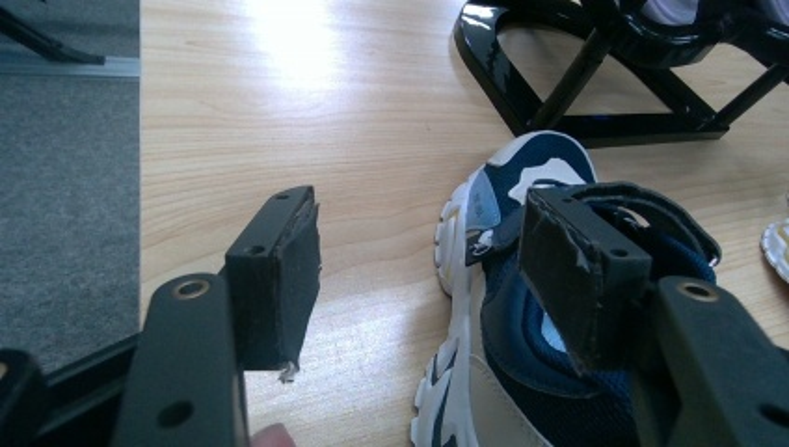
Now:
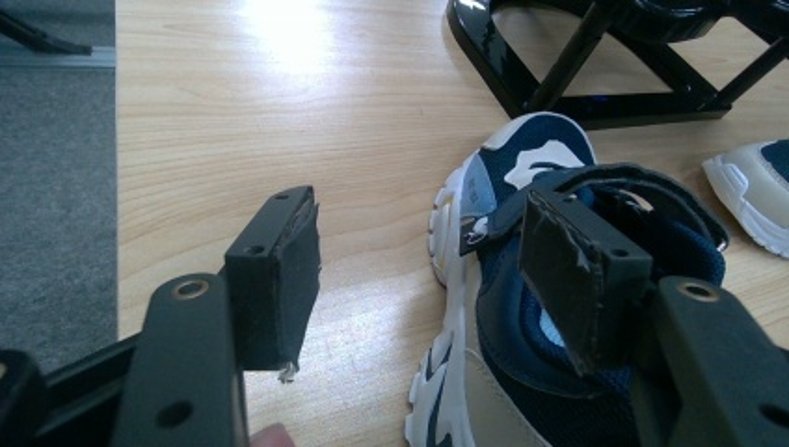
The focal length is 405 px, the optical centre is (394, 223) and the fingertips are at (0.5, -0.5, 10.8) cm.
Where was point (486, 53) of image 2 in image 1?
[490, 71]
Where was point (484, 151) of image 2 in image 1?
[489, 167]
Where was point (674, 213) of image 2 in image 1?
[669, 230]
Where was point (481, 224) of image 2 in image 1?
[485, 237]
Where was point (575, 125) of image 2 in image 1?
[577, 144]
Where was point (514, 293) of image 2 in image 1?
[518, 301]
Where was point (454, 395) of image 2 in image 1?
[459, 399]
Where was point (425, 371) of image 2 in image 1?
[430, 376]
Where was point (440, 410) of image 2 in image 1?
[445, 413]
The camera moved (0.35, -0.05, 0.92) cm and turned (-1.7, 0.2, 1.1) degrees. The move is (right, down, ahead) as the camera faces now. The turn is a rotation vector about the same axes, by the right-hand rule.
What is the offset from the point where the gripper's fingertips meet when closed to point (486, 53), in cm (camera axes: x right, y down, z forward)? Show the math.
In image 1: (490, 71)
Lens distortion: small
With the camera's turn undone = (490, 71) rotated by (1.7, -0.2, -1.1) degrees = (487, 55)
Parallax in y = 55 - 53 = 2 px, too small to triangulate
Depth by eye ≈ 32.8 cm
Right of the camera = (x - centre x) * depth / focal length = (486 - 394) * 32.8 / 405 = 7.5 cm
Down from the camera = (y - centre y) * depth / focal length = (53 - 223) * 32.8 / 405 = -13.8 cm
Offset = (right, down, depth) - fingertips = (7.5, -13.8, 32.8) - (0.5, -0.5, 10.8) = (7.0, -13.3, 22.0) cm
Would the fingertips close on that exact spot? no
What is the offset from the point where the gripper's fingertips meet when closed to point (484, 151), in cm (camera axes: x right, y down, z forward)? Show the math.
In image 1: (489, 167)
Lens distortion: small
With the camera's turn undone = (489, 167) rotated by (1.7, -0.2, -1.1) degrees = (487, 153)
Parallax in x = 487 - 484 = 3 px, too small to triangulate
Depth by eye ≈ 21.6 cm
Right of the camera = (x - centre x) * depth / focal length = (484 - 394) * 21.6 / 405 = 4.8 cm
Down from the camera = (y - centre y) * depth / focal length = (151 - 223) * 21.6 / 405 = -3.8 cm
Offset = (right, down, depth) - fingertips = (4.8, -3.8, 21.6) - (0.5, -0.5, 10.8) = (4.3, -3.3, 10.8) cm
Would the fingertips close on that exact spot? no
